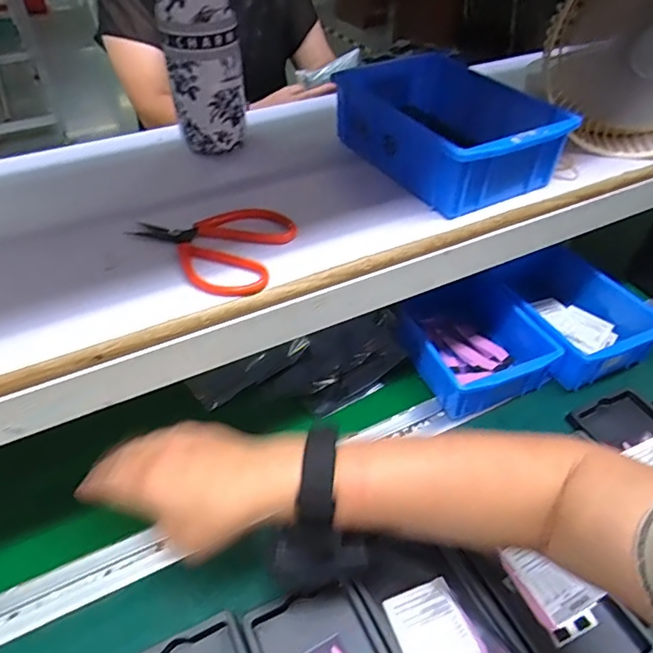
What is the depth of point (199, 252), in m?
0.399
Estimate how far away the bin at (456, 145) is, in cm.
48.8
